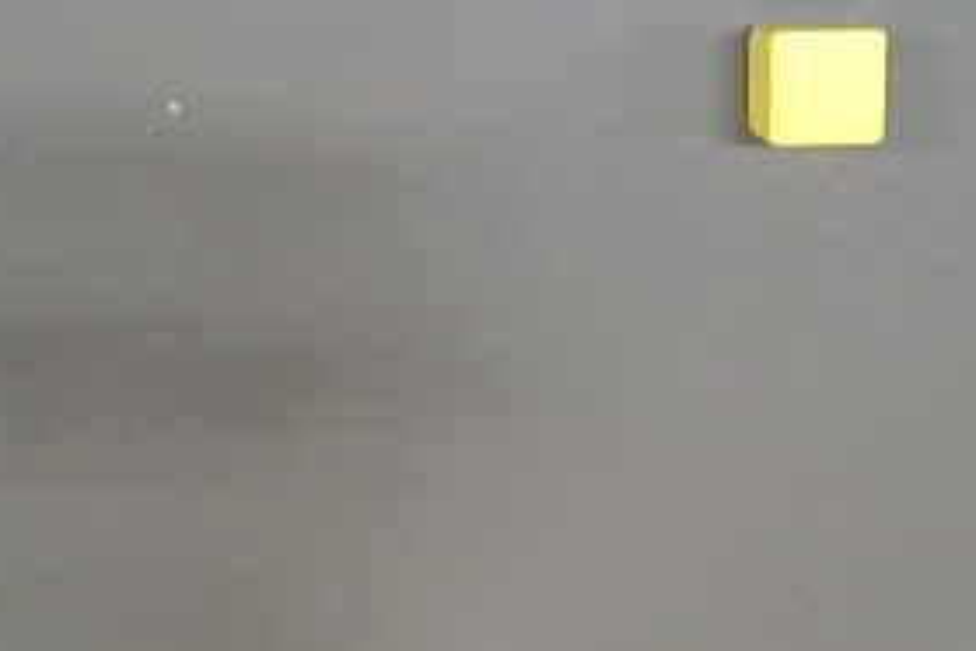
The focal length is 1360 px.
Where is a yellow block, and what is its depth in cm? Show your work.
Pixel: (813, 75)
Opposite edges: (750, 85), (886, 85)
Span in pixels = 886 - 750 = 136 px
Physical span: about 5.8 cm
Distance from the camera = focal length * physical span / span in pixels = 1360 * 5.8 / 136 = 58.0 cm
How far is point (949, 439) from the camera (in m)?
0.662
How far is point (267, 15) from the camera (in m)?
0.618
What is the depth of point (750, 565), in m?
0.676
